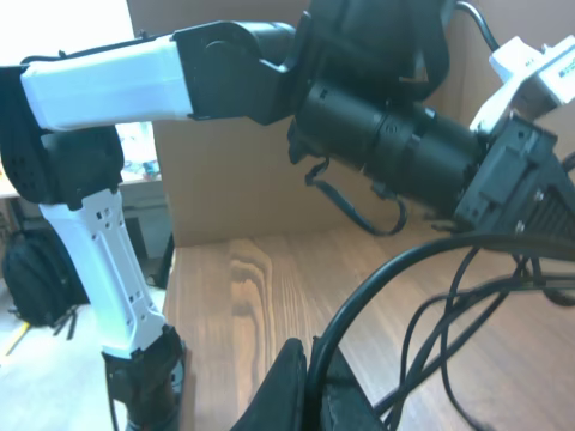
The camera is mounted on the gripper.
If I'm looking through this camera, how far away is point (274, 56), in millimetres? About 239 millimetres.
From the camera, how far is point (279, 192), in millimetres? About 1036 millimetres.
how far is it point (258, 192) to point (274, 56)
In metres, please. About 0.791 metres.
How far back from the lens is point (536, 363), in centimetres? About 59.6 centimetres.
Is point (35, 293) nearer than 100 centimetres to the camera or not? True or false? False.
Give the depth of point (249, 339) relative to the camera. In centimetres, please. About 71.3 centimetres.
